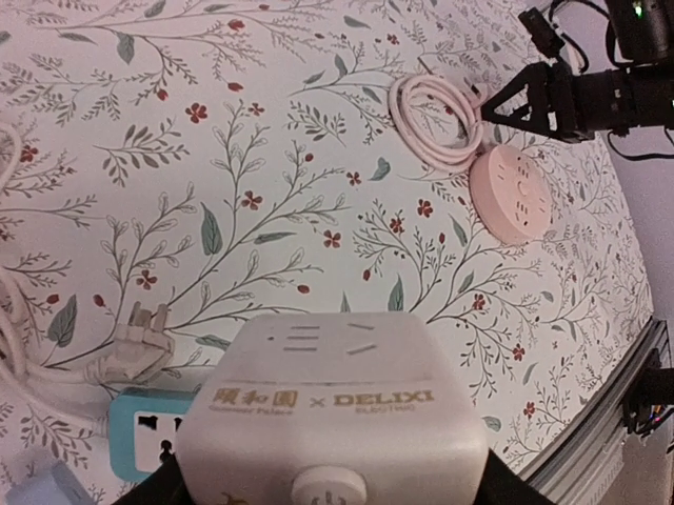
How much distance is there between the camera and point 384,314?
10.2 cm

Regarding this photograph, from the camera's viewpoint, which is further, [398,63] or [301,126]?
[398,63]

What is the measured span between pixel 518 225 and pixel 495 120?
0.350ft

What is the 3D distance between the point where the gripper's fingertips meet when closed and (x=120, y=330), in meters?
0.129

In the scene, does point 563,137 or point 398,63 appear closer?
point 563,137

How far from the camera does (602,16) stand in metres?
0.509

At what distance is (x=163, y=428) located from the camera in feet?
0.506

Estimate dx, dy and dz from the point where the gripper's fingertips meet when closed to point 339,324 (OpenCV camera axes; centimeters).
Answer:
(0.1, -3.2, 0.2)

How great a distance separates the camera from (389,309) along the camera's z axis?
259 mm

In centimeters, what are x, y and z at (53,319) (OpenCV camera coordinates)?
(-16.8, 4.3, 16.6)

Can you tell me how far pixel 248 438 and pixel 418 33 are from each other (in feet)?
1.455

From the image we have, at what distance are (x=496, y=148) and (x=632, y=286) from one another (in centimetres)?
40.8

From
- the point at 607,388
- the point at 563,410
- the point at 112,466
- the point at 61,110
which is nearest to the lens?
the point at 112,466

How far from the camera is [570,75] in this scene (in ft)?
0.831

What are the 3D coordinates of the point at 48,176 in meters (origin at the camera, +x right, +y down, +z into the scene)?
(-0.188, -0.047, 0.182)

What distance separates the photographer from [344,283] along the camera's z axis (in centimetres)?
25.0

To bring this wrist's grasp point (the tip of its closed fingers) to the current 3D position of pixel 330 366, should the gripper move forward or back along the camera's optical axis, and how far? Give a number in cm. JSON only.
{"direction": "back", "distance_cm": 2.2}

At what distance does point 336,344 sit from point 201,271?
15.5 centimetres

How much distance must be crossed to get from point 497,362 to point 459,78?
31.5cm

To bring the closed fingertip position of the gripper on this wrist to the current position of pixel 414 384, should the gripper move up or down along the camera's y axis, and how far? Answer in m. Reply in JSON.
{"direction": "up", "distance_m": 0.027}

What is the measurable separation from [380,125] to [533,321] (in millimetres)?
246

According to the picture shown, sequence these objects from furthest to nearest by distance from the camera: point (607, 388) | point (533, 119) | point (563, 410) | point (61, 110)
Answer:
point (607, 388), point (563, 410), point (533, 119), point (61, 110)

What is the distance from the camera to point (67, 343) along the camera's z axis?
16.7cm

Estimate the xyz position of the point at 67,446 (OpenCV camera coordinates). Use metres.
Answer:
(-0.158, 0.119, 0.150)

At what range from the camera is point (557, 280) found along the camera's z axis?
1.181 ft

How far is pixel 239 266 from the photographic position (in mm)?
223

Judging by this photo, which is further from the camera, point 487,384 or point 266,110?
point 487,384
